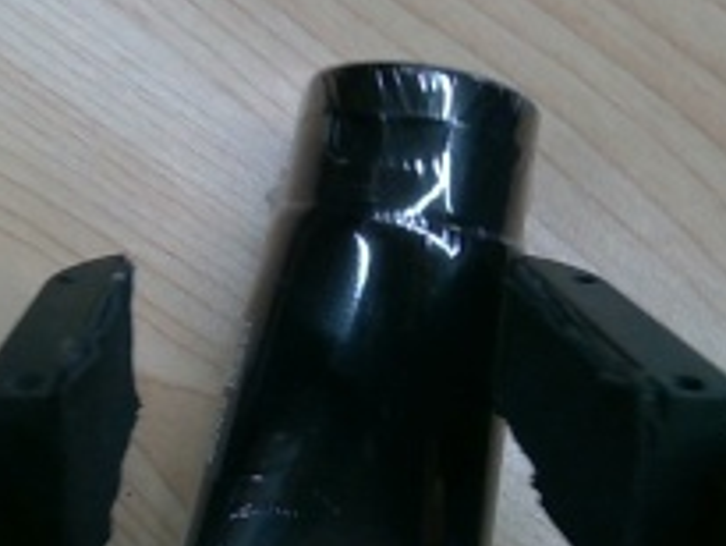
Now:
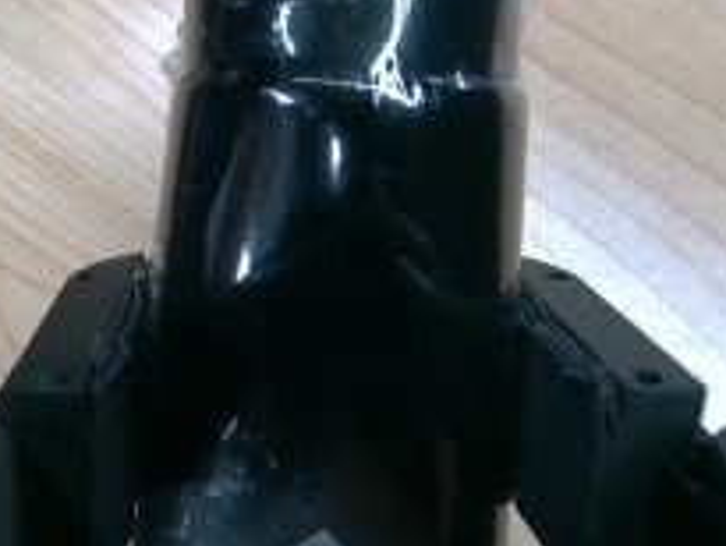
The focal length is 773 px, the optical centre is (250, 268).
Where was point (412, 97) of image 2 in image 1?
moved
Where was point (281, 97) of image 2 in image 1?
moved
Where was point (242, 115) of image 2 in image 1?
moved
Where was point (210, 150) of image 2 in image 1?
on the gripper
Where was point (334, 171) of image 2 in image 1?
moved
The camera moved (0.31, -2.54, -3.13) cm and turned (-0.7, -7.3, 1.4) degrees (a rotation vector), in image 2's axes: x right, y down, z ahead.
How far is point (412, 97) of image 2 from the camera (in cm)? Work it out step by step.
Match in image 1: it moved, so can't triangulate
Depth by eye ≈ 7.5 cm
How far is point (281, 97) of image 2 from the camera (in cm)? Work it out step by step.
Match in image 1: it moved, so can't triangulate
Depth by eye ≈ 7.6 cm
